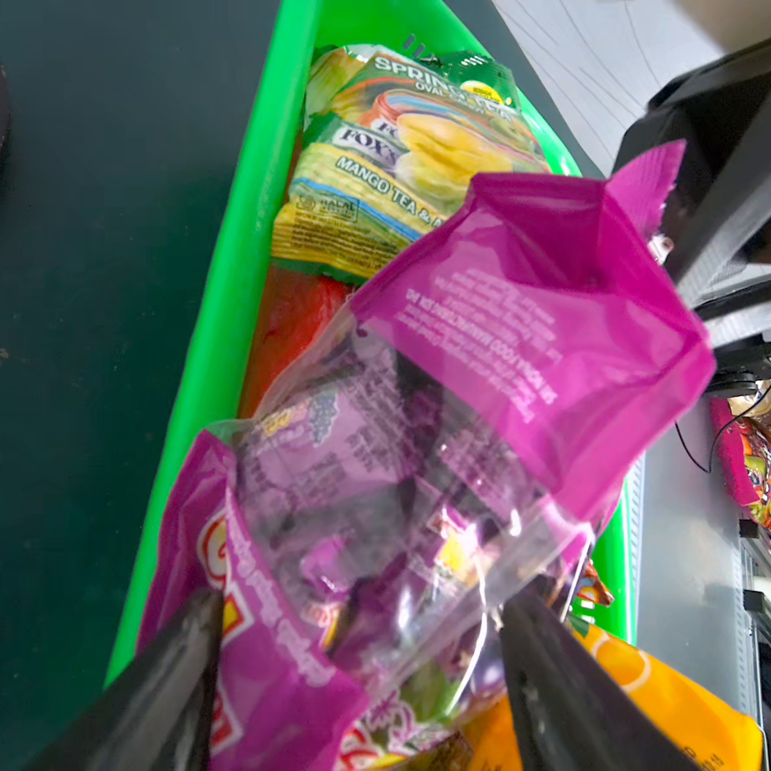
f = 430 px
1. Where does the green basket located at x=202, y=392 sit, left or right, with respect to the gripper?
Left.
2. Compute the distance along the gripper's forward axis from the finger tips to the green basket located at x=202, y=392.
2.0 in.
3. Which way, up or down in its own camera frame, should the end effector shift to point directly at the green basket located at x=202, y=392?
Up.
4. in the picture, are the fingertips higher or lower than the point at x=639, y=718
Higher.
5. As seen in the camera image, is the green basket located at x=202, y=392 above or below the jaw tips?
Above.
